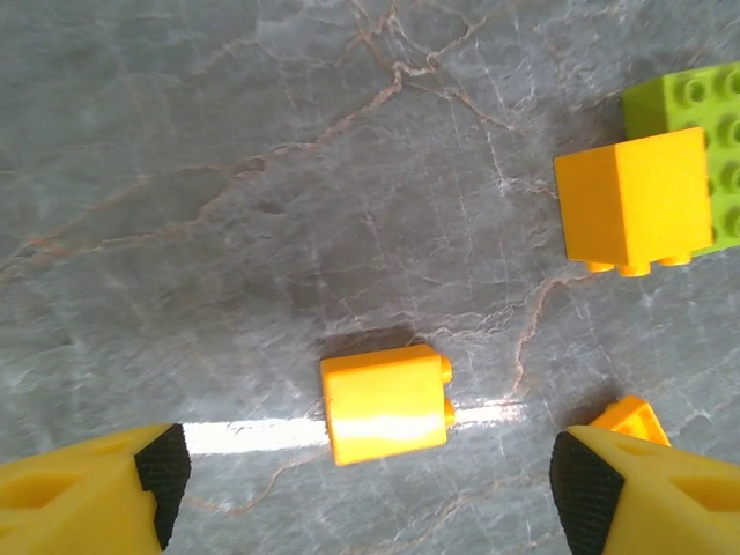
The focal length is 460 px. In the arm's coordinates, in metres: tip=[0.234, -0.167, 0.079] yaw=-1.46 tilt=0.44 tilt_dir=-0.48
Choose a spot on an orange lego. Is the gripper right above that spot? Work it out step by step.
Orange lego: pixel (389, 407)
Spot straight below the gripper: (331, 376)
Offset right in the image ≈ 0.019 m
Offset up in the image ≈ -0.011 m
Image right, in the arm's axes = (cos(yaw), sin(yaw)) = (cos(-1.46), sin(-1.46)) = (0.111, -0.994)
Image up, in the arm's axes = (-sin(yaw), cos(yaw)) = (0.994, 0.111)
Move = offset right * image right + offset up * image up = 0.019 * (0.111, -0.994) + (-0.011) * (0.994, 0.111) = (-0.009, -0.020) m
Goal = tip + move = (0.234, -0.167) + (-0.009, -0.020) = (0.225, -0.187) m
Distance to move = sqrt((-0.009)^2 + (-0.020)^2) = 0.022 m
Lined up (within 0.02 m)? 0.022 >= 0.02, so no
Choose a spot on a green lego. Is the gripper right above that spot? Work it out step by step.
Green lego: pixel (695, 97)
Spot straight below the gripper: (331, 376)
Offset right in the image ≈ 0.125 m
Offset up in the image ≈ 0.089 m
Image right, in the arm's axes = (cos(yaw), sin(yaw)) = (cos(-1.46), sin(-1.46)) = (0.111, -0.994)
Image up, in the arm's axes = (-sin(yaw), cos(yaw)) = (0.994, 0.111)
Move = offset right * image right + offset up * image up = 0.125 * (0.111, -0.994) + 0.089 * (0.994, 0.111) = (0.102, -0.114) m
Goal = tip + move = (0.234, -0.167) + (0.102, -0.114) = (0.336, -0.281) m
Distance to move = sqrt(0.102^2 + (-0.114)^2) = 0.153 m
Lined up (within 0.02 m)? 0.153 >= 0.02, so no
